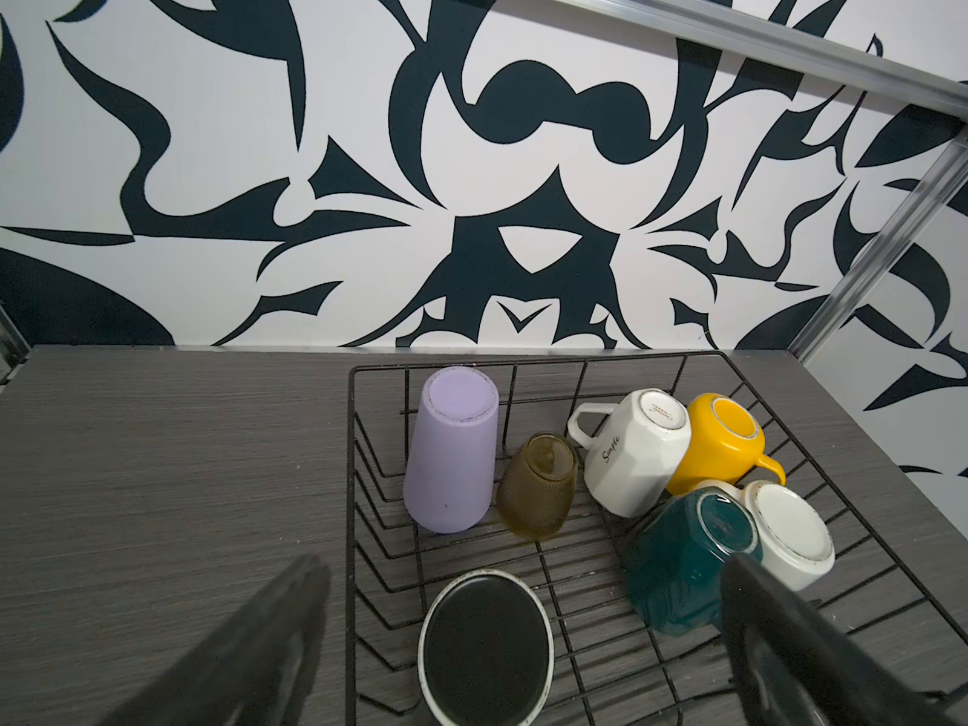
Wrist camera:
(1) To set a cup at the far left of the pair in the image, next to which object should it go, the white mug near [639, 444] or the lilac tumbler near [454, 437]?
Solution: The lilac tumbler.
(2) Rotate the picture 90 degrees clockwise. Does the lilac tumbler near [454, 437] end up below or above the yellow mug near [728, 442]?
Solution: Above.
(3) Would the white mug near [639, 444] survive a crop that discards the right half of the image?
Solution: No.
